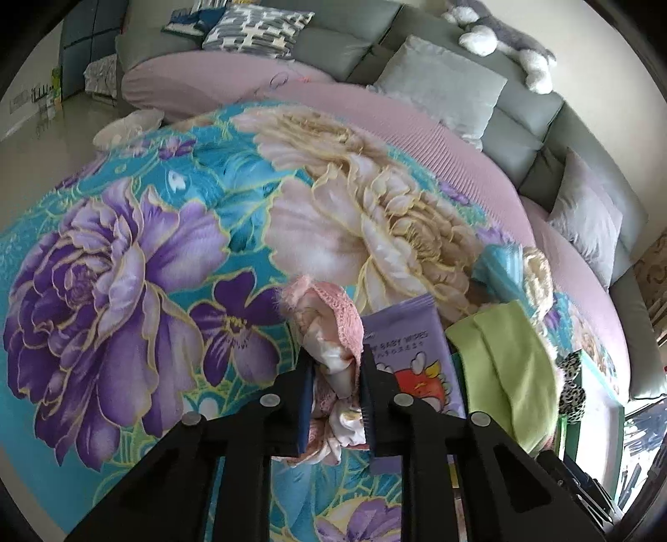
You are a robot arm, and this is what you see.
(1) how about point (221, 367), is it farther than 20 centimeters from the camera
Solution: No
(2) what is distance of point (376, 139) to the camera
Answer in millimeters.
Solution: 361
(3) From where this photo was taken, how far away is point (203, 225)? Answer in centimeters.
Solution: 17.2
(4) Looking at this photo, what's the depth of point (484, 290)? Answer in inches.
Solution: 9.2
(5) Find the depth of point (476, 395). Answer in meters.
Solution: 0.133
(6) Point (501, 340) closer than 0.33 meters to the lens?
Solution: Yes
